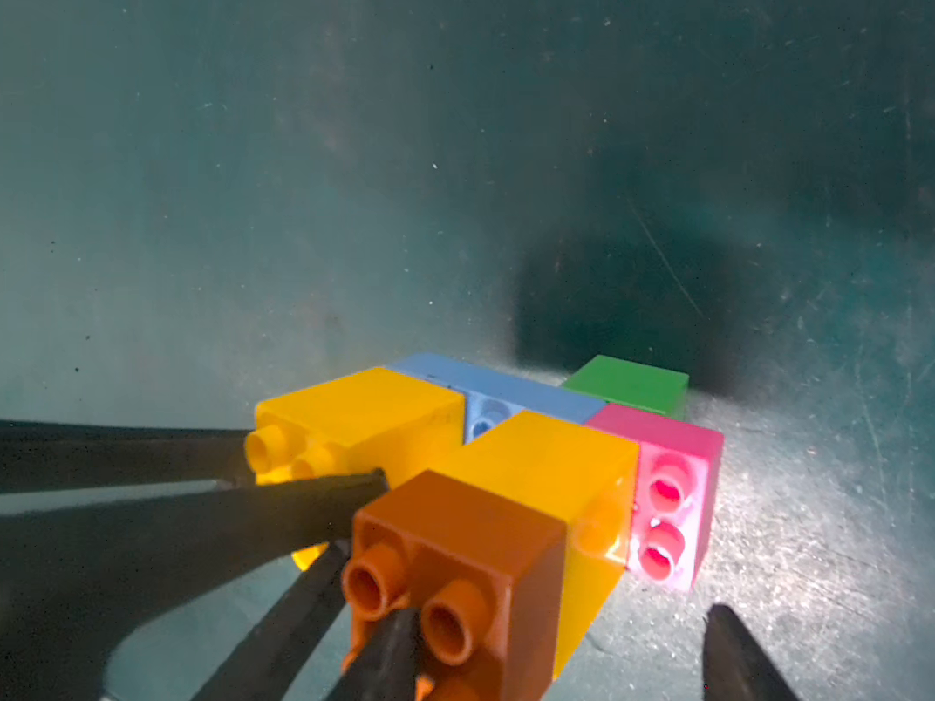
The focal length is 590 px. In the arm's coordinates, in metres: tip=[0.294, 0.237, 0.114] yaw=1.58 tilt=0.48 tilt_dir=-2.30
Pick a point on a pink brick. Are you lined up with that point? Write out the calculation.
Pink brick: at (681, 449)
Spot straight below the gripper: (546, 648)
Error right in the picture ≈ 0.015 m
Error up in the picture ≈ 0.020 m
Picture right, in the arm's axes = (cos(yaw), sin(yaw)) = (cos(1.58), sin(1.58)) = (-0.009, 1.000)
Picture up, in the arm's axes = (-sin(yaw), cos(yaw)) = (-1.000, -0.009)
Move = error right · picture right + error up · picture up = 0.015 · (-0.009, 1.000) + 0.020 · (-1.000, -0.009) = (-0.020, 0.015) m
Target = tip + move = (0.294, 0.237) + (-0.020, 0.015) = (0.274, 0.252) m
Distance to move = √((-0.020)² + 0.015²) = 0.025 m
Lined up (within 0.02 m)? 0.025 ≥ 0.02, so no
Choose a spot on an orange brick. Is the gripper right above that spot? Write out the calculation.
Orange brick: at (460, 554)
Spot straight below the gripper: (546, 648)
Error right in the picture ≈ -0.010 m
Error up in the picture ≈ 0.018 m
Picture right, in the arm's axes = (cos(yaw), sin(yaw)) = (cos(1.58), sin(1.58)) = (-0.009, 1.000)
Picture up, in the arm's axes = (-sin(yaw), cos(yaw)) = (-1.000, -0.009)
Move = error right · picture right + error up · picture up = -0.010 · (-0.009, 1.000) + 0.018 · (-1.000, -0.009) = (-0.018, -0.010) m
Target = tip + move = (0.294, 0.237) + (-0.018, -0.010) = (0.276, 0.227) m
Distance to move = √((-0.018)² + (-0.010)²) = 0.021 m
Lined up (within 0.02 m)? 0.021 ≥ 0.02, so no
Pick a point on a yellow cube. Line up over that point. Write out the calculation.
Yellow cube: at (564, 467)
Spot straight below the gripper: (546, 648)
Error right in the picture ≈ -0.005 m, after correcting for the viewing angle (in raw pixels, the point is right of the landing spot)
Error up in the picture ≈ 0.020 m
Picture right, in the arm's axes = (cos(yaw), sin(yaw)) = (cos(1.58), sin(1.58)) = (-0.009, 1.000)
Picture up, in the arm's axes = (-sin(yaw), cos(yaw)) = (-1.000, -0.009)
Move = error right · picture right + error up · picture up = -0.005 · (-0.009, 1.000) + 0.020 · (-1.000, -0.009) = (-0.020, -0.005) m
Target = tip + move = (0.294, 0.237) + (-0.020, -0.005) = (0.274, 0.232) m
Distance to move = √((-0.020)² + (-0.005)²) = 0.021 m
Already lined up (within 0.02 m)? 0.021 ≥ 0.02, so no
